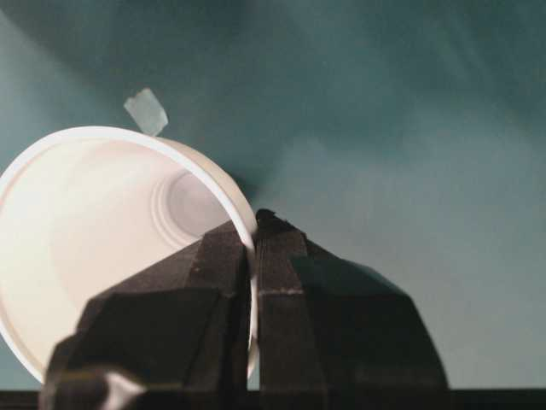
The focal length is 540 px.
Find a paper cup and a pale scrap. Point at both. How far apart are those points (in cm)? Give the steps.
Paper cup: at (103, 230), depth ~ 15.7 cm
Pale scrap: at (147, 111), depth ~ 19.6 cm
Gap in the image plane ~ 4.4 cm
Depth gap = 19.6 - 15.7 = 3.9 cm
Distance = sqrt(gap in the image plane**2 + depth gap**2) = sqrt(4.4**2 + 3.9**2) = 5.9 cm
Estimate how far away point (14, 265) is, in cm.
13.5
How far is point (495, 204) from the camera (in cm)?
18.8
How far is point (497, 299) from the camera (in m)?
0.199
